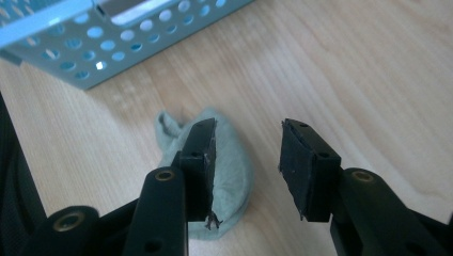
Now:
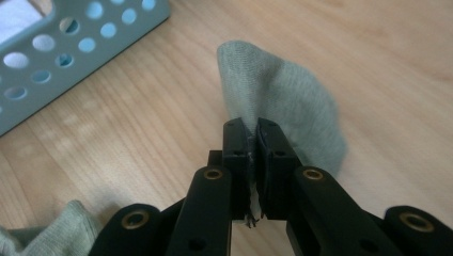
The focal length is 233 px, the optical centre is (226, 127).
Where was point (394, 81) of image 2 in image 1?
[447, 70]
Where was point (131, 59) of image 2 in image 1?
[242, 17]
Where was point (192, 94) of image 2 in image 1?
[286, 52]
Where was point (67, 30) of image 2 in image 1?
out of view
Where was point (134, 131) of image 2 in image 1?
[240, 72]
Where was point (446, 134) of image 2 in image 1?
out of view
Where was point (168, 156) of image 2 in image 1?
[264, 93]
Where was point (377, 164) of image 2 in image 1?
[417, 128]
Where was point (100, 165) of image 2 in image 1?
[215, 91]
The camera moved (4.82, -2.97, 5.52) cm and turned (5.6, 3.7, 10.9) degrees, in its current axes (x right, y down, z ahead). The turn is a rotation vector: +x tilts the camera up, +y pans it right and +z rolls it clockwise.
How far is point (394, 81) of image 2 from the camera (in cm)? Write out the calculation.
Match in image 1: (447, 70)
Lens distortion: small
Corrected for the turn = (447, 70) rotated by (-5.6, -3.7, -10.9) degrees = (404, 60)
Parallax in y = 60 - 81 = -21 px
Pixels from centre = 60 - 127 = -67 px
Depth = (focal length · move down - pixels from centre · move ahead) / parallax = (233 · (-2.97) - (-67) · 5.52) / (-21) = (-692.01 - (-369.84)) / (-21) = -322.17 / (-21) = 15.3 cm
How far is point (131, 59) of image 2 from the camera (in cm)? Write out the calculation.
Match in image 1: (242, 17)
Lens distortion: small
Corrected for the turn = (242, 17) rotated by (-5.6, -3.7, -10.9) degrees = (209, 44)
Parallax in x = 209 - 131 = 78 px
Pixels from centre = 209 - 226 = -17 px
Depth = (focal length · move right - pixels from centre · move ahead) / parallax = (233 · 4.82 - (-17) · 5.52) / 78 = (1123.06 - (-93.84)) / 78 = 1216.9 / 78 = 15.6 cm
